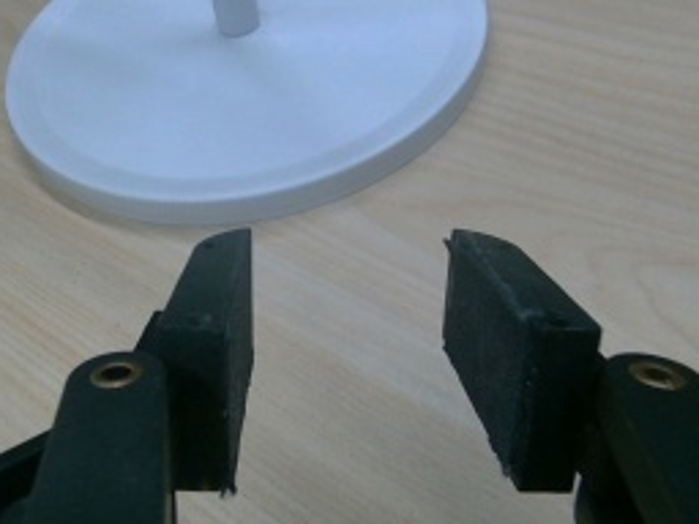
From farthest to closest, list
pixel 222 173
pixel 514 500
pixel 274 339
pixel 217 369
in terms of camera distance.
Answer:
pixel 222 173
pixel 274 339
pixel 514 500
pixel 217 369

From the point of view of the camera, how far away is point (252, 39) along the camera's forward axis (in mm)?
246

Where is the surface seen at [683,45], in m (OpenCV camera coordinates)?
(0.131, -0.085, 0.240)

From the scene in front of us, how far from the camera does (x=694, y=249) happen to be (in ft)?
0.609

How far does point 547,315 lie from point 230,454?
43 mm

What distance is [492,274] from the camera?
0.084m

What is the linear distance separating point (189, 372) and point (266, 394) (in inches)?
3.85

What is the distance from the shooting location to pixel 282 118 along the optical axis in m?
0.216

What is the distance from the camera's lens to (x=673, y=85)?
0.227 meters

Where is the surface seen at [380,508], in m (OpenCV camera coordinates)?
(0.007, 0.060, 0.148)

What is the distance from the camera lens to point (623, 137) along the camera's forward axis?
214mm

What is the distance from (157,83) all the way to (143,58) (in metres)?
0.020

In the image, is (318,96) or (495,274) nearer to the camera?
(495,274)

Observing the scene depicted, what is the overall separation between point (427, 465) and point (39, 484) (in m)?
0.116

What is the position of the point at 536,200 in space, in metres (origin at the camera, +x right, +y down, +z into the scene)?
(0.061, -0.020, 0.200)

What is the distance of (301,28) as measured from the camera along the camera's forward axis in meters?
0.247

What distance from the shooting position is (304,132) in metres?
0.210

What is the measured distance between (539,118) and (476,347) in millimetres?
157

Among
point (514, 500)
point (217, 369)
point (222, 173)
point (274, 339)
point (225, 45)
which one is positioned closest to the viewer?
point (217, 369)

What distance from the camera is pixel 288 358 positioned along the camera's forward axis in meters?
0.172

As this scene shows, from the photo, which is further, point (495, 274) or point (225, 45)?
point (225, 45)

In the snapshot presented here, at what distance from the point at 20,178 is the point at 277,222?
0.109 m
